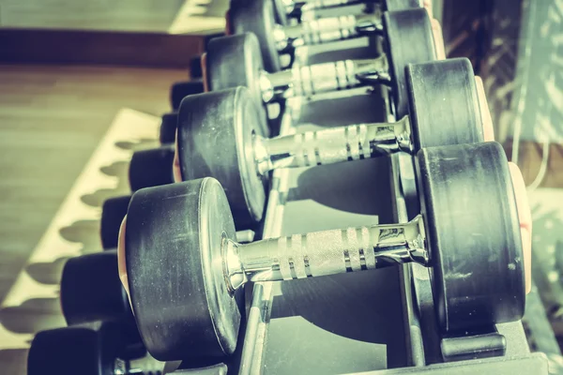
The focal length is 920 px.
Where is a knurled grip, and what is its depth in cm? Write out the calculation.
Position in the image: (323, 252)
Edges: (243, 261), (376, 243)
Apparent size = √((376 − 243)² + (261 − 243)²) = 134 px
Physical size ≈ 9.3 cm
Distance = focal length × physical size / apparent size = 920 × 9.3 / 134 = 63.9 cm
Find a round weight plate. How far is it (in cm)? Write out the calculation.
Position in the image: (472, 234)
Edges: (461, 144), (483, 324)
Apparent size = √((483 − 461)² + (324 − 144)²) = 181 px
Physical size ≈ 11.5 cm
Distance = focal length × physical size / apparent size = 920 × 11.5 / 181 = 58.5 cm
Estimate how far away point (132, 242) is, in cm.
62.0
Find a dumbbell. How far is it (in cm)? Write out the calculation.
Position in the image: (225, 266)
Edges: (121, 275), (518, 230)
Apparent size = √((518 − 121)² + (275 − 230)²) = 400 px
Physical size ≈ 26.4 cm
Distance = focal length × physical size / apparent size = 920 × 26.4 / 400 = 60.7 cm
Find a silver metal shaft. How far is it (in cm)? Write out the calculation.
Position in the image: (326, 253)
Edges: (224, 264), (425, 240)
Apparent size = √((425 − 224)² + (264 − 240)²) = 202 px
Physical size ≈ 14.0 cm
Distance = focal length × physical size / apparent size = 920 × 14.0 / 202 = 63.8 cm
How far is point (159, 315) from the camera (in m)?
0.612
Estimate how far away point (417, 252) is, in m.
0.624
